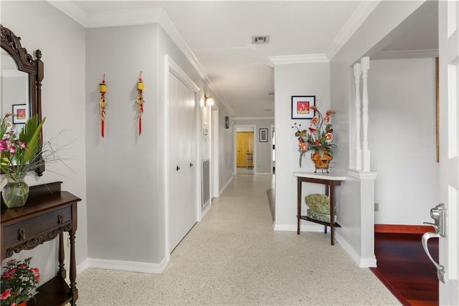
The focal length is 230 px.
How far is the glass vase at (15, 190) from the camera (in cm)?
131.4
